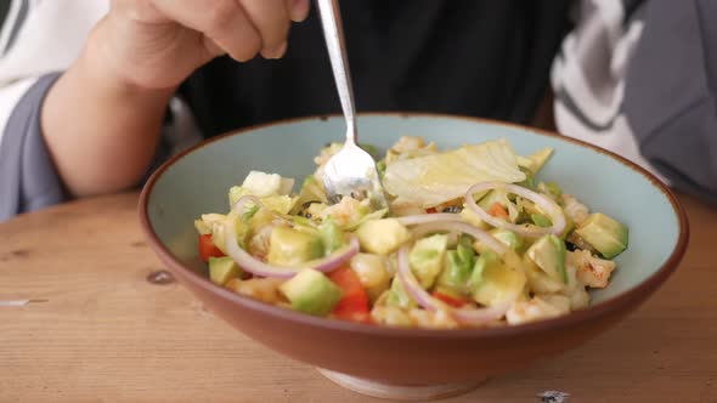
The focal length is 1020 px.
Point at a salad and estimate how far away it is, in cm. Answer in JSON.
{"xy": [417, 243], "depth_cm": 42.1}
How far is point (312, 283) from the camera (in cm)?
39.4
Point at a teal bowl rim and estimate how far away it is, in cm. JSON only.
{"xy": [377, 330], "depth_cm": 35.4}
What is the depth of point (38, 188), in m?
0.661
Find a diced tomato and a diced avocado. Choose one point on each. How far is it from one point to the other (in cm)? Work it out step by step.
Diced tomato: pixel (350, 296), depth ≈ 40.5 cm
Diced avocado: pixel (311, 293), depth ≈ 39.3 cm
Offset across the image ≈ 1.5 cm
Depth offset = 40.5 − 39.3 = 1.2 cm
Distance = √(offset across the image² + depth offset²) = √(1.5² + 1.2²) = 1.9 cm
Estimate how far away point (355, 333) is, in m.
0.357
